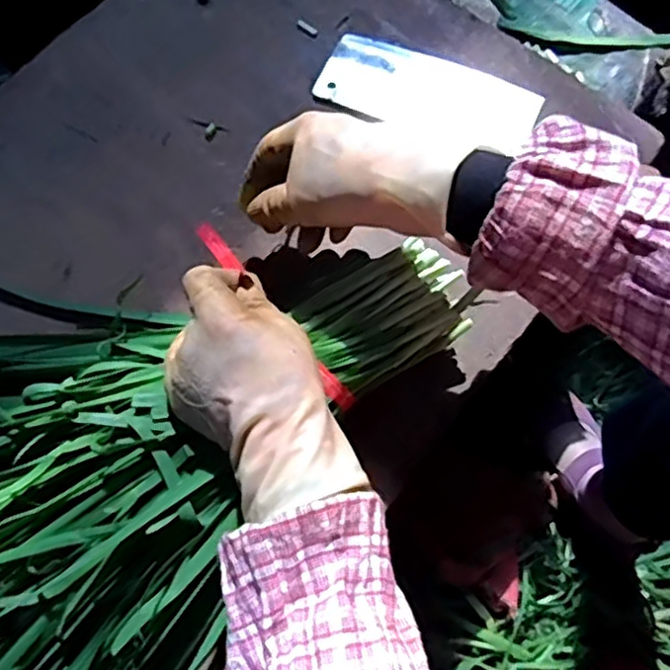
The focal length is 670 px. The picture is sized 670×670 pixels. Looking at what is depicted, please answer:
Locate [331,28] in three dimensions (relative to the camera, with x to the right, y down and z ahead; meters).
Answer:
(-0.003, -0.253, 0.552)

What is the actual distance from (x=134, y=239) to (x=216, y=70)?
155 mm

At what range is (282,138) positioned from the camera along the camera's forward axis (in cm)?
40.3

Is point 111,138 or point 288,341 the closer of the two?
point 288,341

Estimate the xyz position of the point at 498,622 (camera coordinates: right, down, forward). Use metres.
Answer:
(0.165, 0.290, 0.676)

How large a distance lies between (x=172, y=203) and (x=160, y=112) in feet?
0.26

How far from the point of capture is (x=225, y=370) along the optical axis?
0.37 metres

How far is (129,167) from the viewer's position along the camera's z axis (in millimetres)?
526

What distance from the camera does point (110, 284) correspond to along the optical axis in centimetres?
49.8

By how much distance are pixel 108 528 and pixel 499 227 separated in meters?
0.29

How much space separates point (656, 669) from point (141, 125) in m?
0.77

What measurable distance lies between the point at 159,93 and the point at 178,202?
0.10 meters

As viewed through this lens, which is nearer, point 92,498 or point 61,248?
point 92,498

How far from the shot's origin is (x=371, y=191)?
35.8cm

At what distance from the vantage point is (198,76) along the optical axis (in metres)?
0.54

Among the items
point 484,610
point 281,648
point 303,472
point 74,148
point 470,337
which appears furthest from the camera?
point 484,610

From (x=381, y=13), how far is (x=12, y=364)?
399mm

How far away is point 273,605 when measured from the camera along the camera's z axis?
1.028 ft

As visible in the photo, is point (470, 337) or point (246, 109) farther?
point (246, 109)

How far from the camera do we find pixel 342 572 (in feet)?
1.04

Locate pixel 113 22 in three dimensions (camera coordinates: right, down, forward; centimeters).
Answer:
(-18.5, -26.1, 55.8)

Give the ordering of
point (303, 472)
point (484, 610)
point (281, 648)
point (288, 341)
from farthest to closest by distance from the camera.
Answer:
1. point (484, 610)
2. point (288, 341)
3. point (303, 472)
4. point (281, 648)

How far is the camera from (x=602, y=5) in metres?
0.56
